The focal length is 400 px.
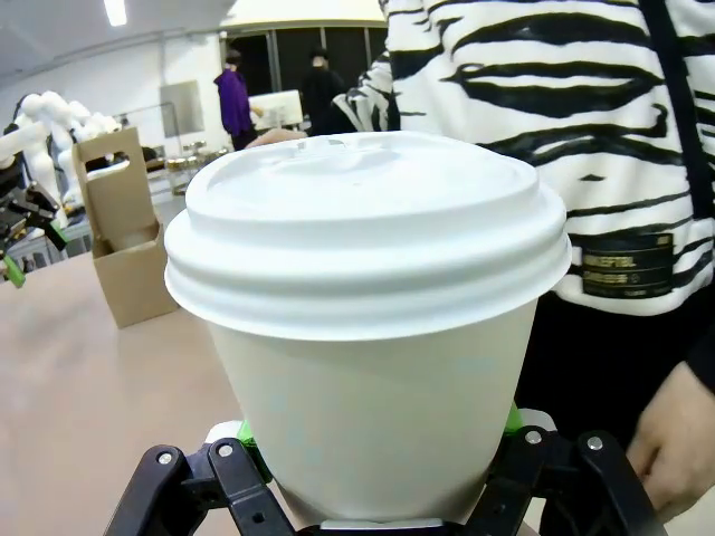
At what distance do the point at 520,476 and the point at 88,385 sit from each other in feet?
1.289

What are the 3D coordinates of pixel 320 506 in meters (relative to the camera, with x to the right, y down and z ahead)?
(-0.009, 0.057, 0.090)

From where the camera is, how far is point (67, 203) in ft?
6.944

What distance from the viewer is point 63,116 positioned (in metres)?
1.853

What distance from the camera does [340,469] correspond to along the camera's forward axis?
0.079 meters

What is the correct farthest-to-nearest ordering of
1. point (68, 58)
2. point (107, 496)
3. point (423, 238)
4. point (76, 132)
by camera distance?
point (68, 58) → point (76, 132) → point (107, 496) → point (423, 238)

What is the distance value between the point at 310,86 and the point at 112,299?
13.502 feet

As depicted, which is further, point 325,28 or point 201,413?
point 325,28

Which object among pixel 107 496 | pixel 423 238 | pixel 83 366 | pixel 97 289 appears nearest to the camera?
pixel 423 238

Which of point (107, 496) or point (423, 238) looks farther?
point (107, 496)

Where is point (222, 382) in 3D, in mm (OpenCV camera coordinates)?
(-115, 91, 326)

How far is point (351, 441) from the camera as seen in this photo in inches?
2.90

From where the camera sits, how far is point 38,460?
23.2cm

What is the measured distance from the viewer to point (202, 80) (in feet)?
17.576

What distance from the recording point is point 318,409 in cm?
7.0

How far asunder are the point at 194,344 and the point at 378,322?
14.69 inches

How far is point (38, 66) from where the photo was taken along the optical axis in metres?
3.873

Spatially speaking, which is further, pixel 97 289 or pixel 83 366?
pixel 97 289

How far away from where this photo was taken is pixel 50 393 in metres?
0.314

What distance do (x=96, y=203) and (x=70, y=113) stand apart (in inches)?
88.29

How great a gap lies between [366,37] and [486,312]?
7.265 m

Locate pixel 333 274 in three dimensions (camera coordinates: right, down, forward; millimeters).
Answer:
(-3, 0, 55)

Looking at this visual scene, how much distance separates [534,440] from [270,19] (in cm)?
658.8
